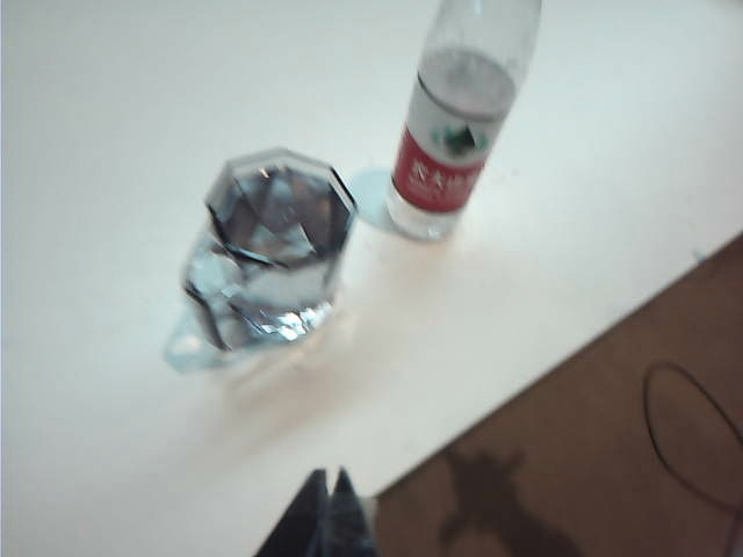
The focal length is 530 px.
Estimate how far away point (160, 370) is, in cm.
33.2
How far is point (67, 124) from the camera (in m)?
0.421
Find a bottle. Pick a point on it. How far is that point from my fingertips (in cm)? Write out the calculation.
Where the fingertips would meet: at (329, 491), depth ≈ 9.5 cm
Bottle: at (473, 66), depth ≈ 30.3 cm
Ahead = object depth − fingertip depth = 30.3 − 9.5 = 20.8 cm
Right of the fingertips ≈ 6.2 cm
Down from the fingertips ≈ -16.0 cm
Total distance = √(ahead² + right² + down²) = √(20.8² + 6.2² + (-16.0)²) = 27.0 cm
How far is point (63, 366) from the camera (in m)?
0.323
